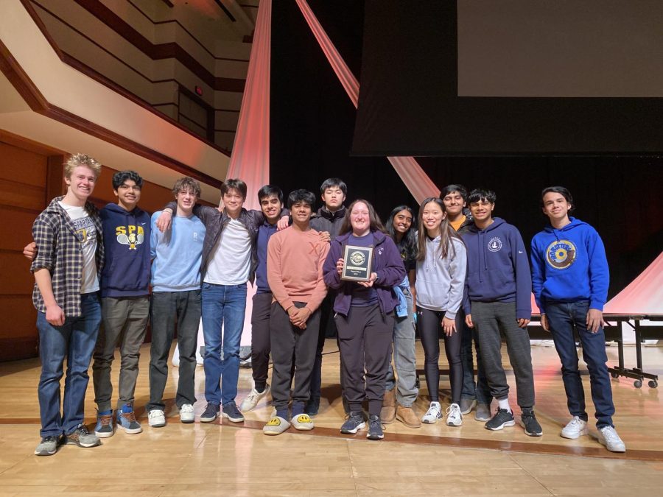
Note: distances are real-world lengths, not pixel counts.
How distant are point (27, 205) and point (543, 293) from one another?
5.19m

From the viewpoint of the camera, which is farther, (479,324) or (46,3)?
(46,3)

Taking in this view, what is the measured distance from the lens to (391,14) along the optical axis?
168 inches

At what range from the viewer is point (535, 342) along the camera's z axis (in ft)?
20.2

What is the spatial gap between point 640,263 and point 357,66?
464 centimetres

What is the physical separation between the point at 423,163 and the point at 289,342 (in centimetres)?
438

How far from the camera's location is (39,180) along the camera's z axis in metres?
4.99

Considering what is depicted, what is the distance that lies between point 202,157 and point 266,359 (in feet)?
15.2

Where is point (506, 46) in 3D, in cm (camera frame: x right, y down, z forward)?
(165, -192, 416)

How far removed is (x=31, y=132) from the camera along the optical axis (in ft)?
14.9

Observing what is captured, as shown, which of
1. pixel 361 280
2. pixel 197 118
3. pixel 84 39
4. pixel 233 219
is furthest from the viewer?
pixel 197 118

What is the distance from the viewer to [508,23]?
4.18 m

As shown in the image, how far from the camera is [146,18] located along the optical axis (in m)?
7.03

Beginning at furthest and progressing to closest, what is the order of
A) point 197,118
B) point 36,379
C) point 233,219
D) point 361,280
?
1. point 197,118
2. point 36,379
3. point 233,219
4. point 361,280

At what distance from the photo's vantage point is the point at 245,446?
6.98 feet

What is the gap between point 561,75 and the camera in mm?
4086

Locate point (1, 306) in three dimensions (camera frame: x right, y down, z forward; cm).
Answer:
(-344, 61, 458)

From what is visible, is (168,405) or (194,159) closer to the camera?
(168,405)

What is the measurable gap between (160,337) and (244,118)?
309 centimetres

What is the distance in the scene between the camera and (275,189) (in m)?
2.75

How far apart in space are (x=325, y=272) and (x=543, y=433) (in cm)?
146

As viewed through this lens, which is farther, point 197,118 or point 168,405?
point 197,118

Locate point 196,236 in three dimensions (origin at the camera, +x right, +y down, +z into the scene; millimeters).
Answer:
(-780, -68, 2539)
